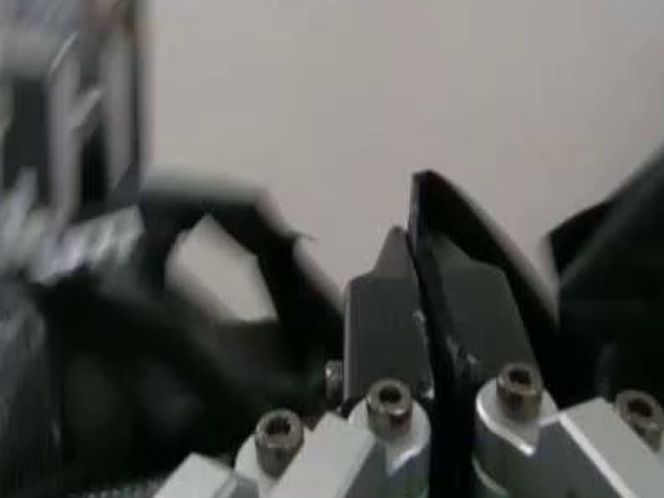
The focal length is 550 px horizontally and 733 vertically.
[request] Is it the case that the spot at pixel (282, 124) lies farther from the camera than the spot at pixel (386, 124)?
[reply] Yes
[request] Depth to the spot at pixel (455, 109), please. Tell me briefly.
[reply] 19.6 in, roughly.
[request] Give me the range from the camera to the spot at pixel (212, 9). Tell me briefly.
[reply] 28.9 in.
